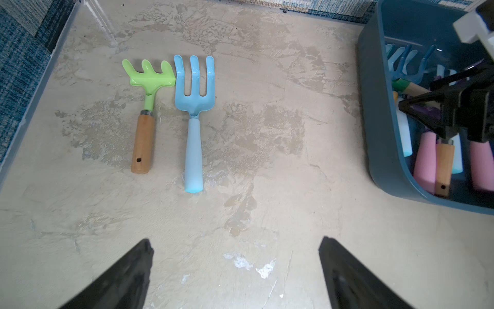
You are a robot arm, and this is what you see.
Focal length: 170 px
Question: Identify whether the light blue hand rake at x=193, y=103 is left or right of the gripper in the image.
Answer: left

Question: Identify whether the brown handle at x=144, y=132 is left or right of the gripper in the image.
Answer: left

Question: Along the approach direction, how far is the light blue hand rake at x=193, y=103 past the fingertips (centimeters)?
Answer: approx. 21.9 cm

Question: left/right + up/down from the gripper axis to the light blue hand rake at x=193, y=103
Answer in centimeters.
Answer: left 7.6 cm and up 2.5 cm

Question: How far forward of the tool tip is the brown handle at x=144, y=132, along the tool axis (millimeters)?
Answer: approx. 173 mm

